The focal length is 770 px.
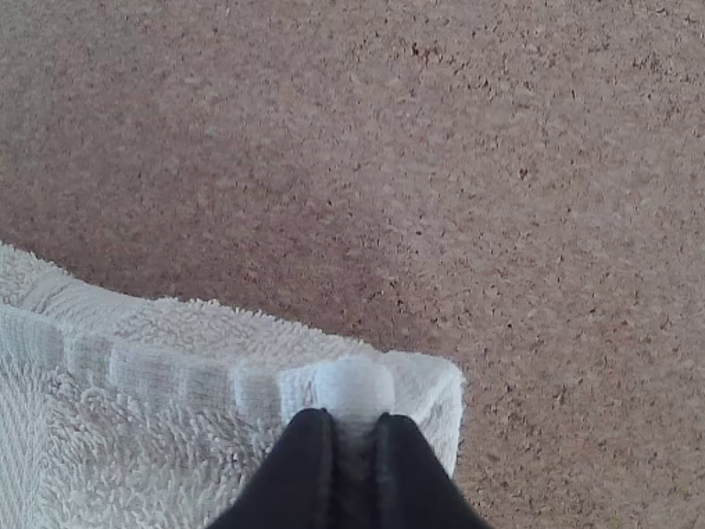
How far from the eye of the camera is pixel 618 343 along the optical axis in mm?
152

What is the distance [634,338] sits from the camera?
0.151 m

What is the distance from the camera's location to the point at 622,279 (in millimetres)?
153

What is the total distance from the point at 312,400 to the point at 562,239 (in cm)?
7.6

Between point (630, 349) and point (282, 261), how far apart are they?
0.253 ft

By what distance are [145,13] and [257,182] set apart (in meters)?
0.056

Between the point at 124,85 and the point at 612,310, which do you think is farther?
the point at 124,85

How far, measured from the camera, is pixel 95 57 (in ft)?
0.585

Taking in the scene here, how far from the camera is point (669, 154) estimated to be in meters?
0.153

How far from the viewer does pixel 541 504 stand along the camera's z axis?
0.496ft

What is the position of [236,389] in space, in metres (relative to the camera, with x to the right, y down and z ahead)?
(-0.016, 0.017, 0.105)

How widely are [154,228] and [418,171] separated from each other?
0.061 m

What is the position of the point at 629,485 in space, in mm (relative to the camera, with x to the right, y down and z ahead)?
(59, 48, 148)

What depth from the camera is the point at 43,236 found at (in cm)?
17.7

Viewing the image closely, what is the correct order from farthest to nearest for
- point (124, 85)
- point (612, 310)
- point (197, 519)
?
point (124, 85), point (612, 310), point (197, 519)

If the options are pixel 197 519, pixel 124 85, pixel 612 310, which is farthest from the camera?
pixel 124 85

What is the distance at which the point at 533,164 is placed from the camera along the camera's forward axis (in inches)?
6.21

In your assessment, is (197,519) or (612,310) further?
(612,310)

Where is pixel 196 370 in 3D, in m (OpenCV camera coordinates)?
(-0.022, 0.015, 0.106)

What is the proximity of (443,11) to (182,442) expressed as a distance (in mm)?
111

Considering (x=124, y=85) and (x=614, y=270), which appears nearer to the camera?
(x=614, y=270)

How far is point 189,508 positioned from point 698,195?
120 mm

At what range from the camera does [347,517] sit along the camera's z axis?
0.313 ft
